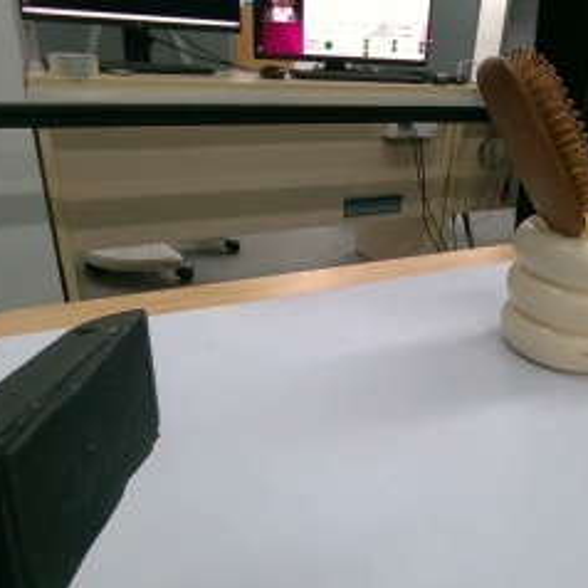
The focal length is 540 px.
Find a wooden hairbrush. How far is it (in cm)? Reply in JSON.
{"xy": [539, 124], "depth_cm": 32.0}
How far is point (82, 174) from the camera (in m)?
1.312
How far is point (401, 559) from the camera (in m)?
0.238
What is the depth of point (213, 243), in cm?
233.8
